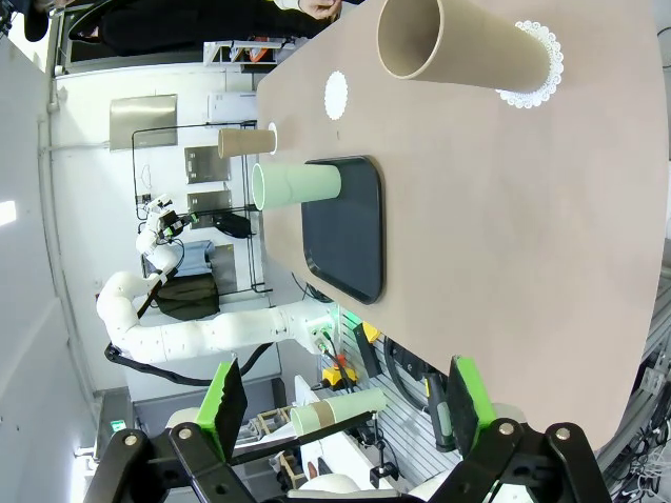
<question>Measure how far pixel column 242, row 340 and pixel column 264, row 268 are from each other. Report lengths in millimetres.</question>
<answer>Just about 3571 millimetres.</answer>
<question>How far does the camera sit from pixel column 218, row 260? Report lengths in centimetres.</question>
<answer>Maybe 442.4 centimetres.</answer>
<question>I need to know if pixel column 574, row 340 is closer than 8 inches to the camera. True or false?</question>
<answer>false</answer>
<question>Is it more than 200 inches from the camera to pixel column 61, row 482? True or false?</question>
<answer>false</answer>
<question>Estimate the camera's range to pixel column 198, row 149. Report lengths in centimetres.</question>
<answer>Roughly 410.8 centimetres.</answer>
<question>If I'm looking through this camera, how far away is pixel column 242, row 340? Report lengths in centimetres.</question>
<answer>Its depth is about 107.6 centimetres.</answer>
